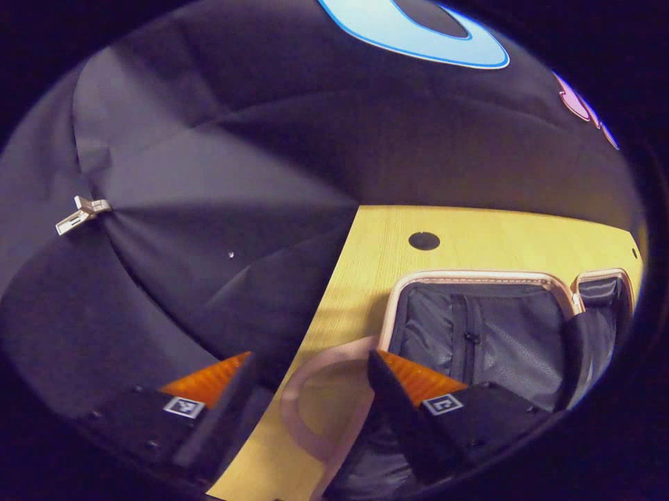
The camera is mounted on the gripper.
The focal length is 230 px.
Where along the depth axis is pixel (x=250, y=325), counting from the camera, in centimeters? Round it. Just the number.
43
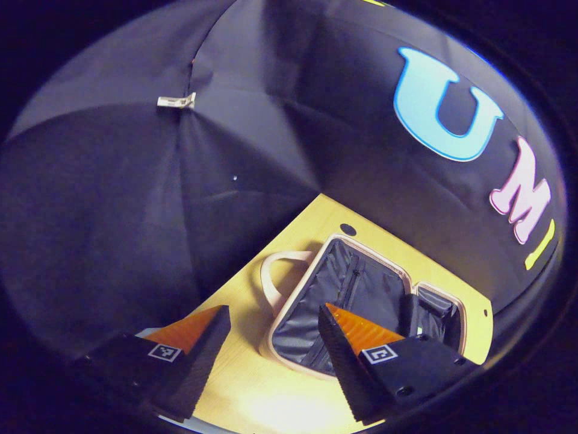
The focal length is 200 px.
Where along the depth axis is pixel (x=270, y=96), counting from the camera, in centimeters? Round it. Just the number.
43
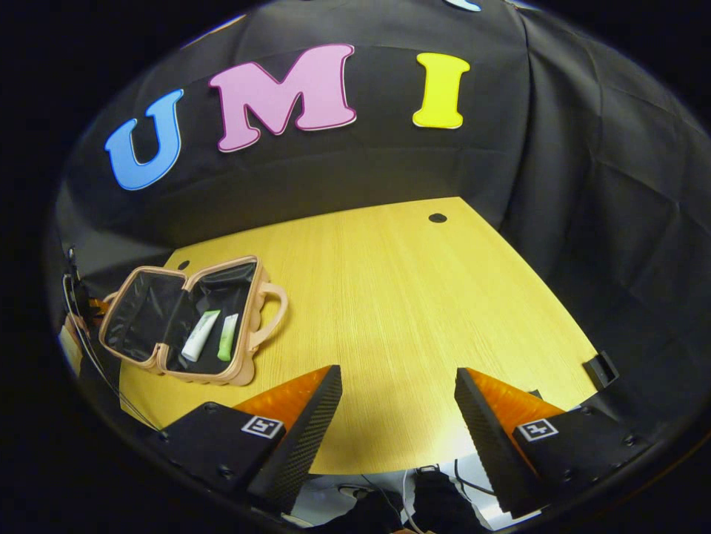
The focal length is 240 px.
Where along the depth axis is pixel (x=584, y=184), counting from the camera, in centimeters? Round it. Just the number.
42
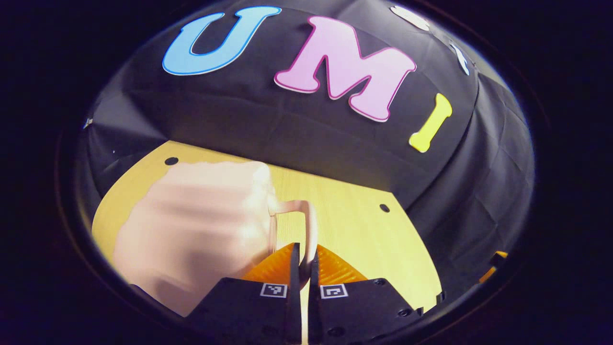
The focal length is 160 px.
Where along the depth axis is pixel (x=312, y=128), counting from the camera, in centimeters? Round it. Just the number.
48
